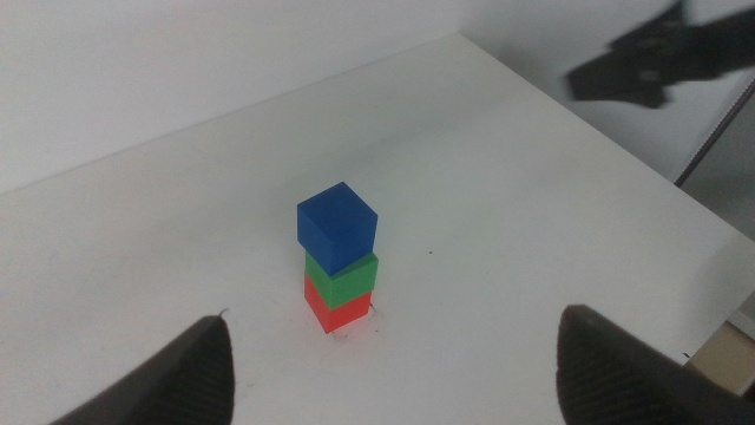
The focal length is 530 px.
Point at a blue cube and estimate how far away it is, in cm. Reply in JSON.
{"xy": [336, 220], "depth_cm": 44.5}
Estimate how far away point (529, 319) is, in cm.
56.8
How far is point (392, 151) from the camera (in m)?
0.716
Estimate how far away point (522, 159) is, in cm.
72.0
